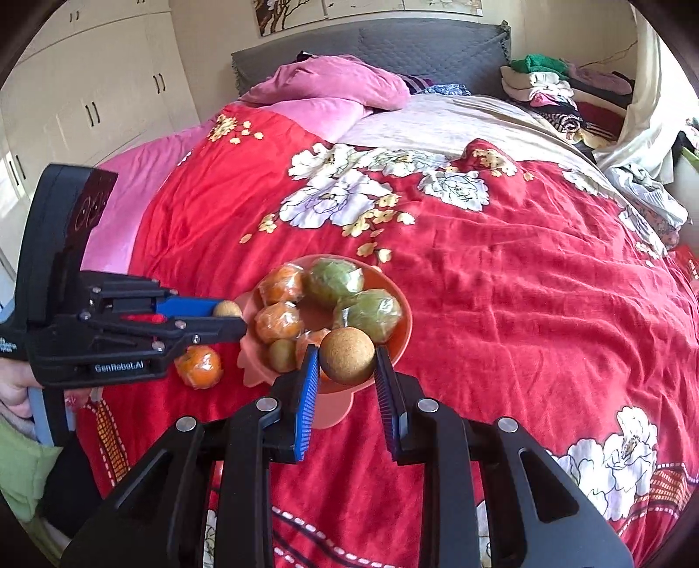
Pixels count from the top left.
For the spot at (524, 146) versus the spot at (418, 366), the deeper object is the spot at (524, 146).
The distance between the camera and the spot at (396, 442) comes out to 6.8 centimetres.
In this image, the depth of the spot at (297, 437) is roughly 7.0 centimetres.
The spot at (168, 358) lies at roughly 11.0 centimetres from the camera.
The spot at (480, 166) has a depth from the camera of 37.0 centimetres.
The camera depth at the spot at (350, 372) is 10.9 centimetres.
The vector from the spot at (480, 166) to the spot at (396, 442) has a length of 44.1 centimetres.
